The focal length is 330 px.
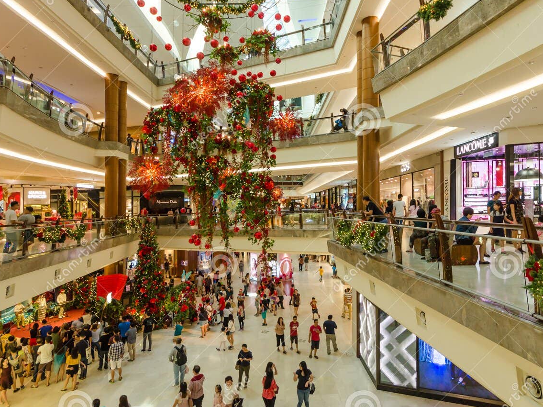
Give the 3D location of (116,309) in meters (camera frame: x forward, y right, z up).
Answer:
(11.95, -5.33, -3.68)

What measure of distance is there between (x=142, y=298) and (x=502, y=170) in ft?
42.8

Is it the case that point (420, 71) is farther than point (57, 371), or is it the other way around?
point (57, 371)

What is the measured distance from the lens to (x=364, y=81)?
35.4ft

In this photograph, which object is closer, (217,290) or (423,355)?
(423,355)

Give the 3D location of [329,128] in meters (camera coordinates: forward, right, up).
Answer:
(23.59, 4.24, 5.37)

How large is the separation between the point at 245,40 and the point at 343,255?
6.09 metres

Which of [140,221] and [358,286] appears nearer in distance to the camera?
[358,286]

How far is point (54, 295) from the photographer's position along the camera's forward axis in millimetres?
15522

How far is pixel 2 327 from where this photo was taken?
11712mm

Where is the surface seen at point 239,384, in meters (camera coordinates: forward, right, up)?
(8.61, -0.78, -4.63)

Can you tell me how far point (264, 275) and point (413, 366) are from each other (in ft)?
17.0

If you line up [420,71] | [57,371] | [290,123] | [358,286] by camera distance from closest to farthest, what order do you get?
[290,123]
[420,71]
[358,286]
[57,371]

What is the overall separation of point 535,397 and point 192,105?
443cm

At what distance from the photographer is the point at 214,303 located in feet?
51.8

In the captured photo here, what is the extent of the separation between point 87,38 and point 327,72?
27.6ft

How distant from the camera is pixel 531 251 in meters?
3.02

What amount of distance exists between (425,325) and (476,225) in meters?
1.63

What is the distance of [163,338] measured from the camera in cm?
1226

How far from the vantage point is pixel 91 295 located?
13076 millimetres

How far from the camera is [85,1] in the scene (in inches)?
427

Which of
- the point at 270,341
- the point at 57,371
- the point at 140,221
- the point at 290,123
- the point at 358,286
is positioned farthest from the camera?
the point at 140,221

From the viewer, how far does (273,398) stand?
726 centimetres
